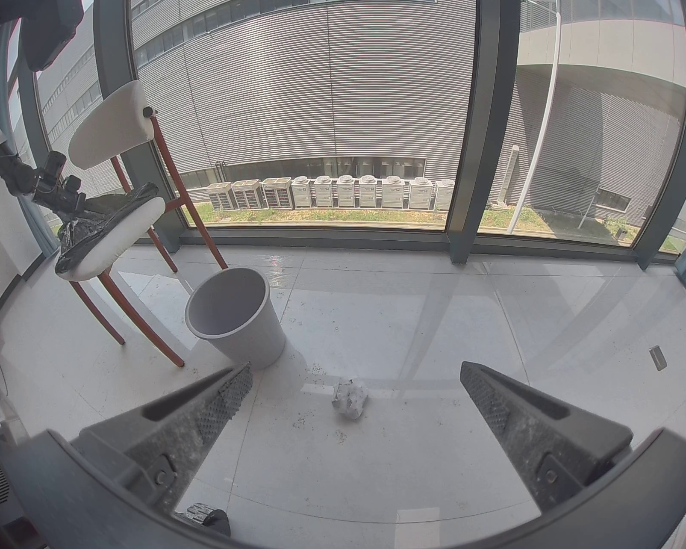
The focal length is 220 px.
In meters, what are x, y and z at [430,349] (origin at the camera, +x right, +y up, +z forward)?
(0.264, -0.231, 0.639)

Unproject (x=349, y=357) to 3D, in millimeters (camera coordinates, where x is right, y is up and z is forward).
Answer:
(17, -248, 647)

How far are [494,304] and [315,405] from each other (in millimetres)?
699

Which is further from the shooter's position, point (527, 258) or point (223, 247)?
point (223, 247)

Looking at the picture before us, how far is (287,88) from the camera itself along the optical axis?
0.65 meters

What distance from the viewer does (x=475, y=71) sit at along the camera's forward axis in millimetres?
495

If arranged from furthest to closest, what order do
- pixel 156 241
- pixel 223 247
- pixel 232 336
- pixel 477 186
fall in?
pixel 223 247, pixel 156 241, pixel 477 186, pixel 232 336

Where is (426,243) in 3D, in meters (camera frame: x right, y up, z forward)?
(0.364, 0.134, 0.928)

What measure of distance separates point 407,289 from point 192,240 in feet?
3.79

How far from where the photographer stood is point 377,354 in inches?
25.48

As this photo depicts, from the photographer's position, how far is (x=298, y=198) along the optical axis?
0.96 metres

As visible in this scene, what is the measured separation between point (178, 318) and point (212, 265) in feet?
1.01

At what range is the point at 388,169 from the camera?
81.8cm

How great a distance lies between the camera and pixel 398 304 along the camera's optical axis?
76.9cm

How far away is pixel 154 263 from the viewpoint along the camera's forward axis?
104.3 cm

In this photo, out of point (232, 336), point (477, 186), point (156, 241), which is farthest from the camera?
point (156, 241)

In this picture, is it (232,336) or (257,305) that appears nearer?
(232,336)

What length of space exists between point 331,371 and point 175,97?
4.157 ft

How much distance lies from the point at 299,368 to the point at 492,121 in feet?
3.09

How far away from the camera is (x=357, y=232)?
1.00 meters

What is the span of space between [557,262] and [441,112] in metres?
0.93

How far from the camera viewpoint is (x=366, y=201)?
927mm
